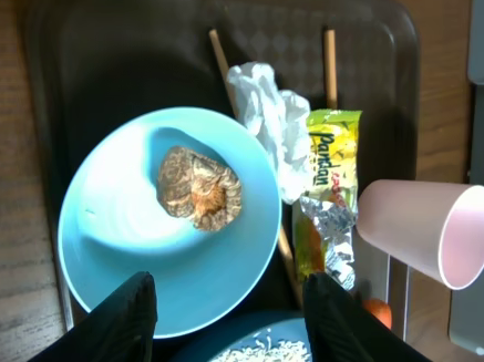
* **lens-to-brown tray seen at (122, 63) distance (inches):** 8.0
* **TCP centering move for the brown tray (inches):** left 2.4; up 1.3
* **claw alignment to the white tissue (inches):** right 1.0; up 0.5
* **TCP correction for the chopstick seen at (218, 53) (inches):** left 0.3; up 1.4
* **left or right from the fingertips to the large blue bowl seen at (122, 239):** left
* **TCP advance needed to reach the large blue bowl seen at (122, 239) (inches):** 4.0
* **jaw tips to the white tissue forward along the gripper's pointing direction (inches):** 4.6
* **forward reach from the jaw tips to the chopstick seen at (218, 53) (inches):** 6.4
